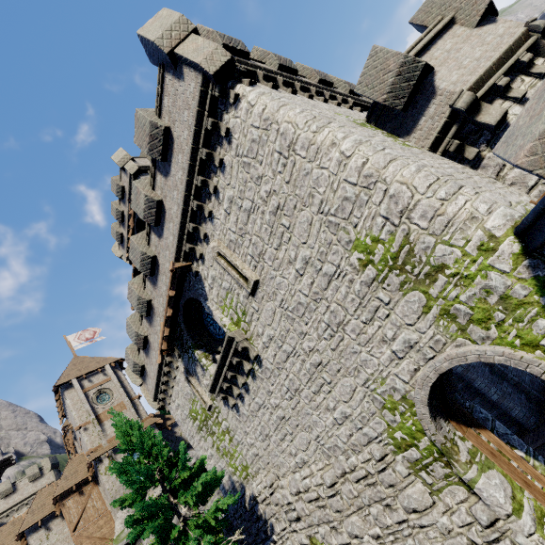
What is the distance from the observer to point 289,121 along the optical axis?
837 centimetres

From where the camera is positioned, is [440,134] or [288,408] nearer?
[440,134]

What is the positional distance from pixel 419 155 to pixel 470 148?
2601 millimetres

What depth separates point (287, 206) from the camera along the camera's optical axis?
8983 mm

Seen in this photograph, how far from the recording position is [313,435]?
34.7 feet

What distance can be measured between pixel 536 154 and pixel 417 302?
3.88 m

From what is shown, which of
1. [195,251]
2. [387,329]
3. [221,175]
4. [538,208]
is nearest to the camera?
[538,208]

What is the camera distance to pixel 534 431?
37.2ft

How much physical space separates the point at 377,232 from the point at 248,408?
31.9 feet

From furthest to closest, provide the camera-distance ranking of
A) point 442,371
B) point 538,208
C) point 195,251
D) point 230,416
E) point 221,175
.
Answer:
point 230,416 > point 195,251 > point 221,175 > point 442,371 > point 538,208

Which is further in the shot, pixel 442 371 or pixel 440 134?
pixel 440 134

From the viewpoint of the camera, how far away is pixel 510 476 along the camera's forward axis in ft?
23.2

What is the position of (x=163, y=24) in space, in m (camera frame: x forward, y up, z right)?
(10.07, 8.18, -3.63)

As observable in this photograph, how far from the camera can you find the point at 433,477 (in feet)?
25.6

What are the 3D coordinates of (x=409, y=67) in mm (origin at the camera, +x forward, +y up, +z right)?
(9307, 6184, 4132)

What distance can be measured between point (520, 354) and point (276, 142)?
25.0ft

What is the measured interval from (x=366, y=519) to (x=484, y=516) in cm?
367

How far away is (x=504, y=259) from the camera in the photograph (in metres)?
5.76

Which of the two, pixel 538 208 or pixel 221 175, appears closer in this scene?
pixel 538 208

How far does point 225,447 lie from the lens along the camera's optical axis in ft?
50.9

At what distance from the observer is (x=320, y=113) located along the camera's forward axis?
881 cm

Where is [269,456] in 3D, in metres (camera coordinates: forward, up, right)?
(12.83, -7.93, -0.14)

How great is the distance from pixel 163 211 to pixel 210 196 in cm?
312
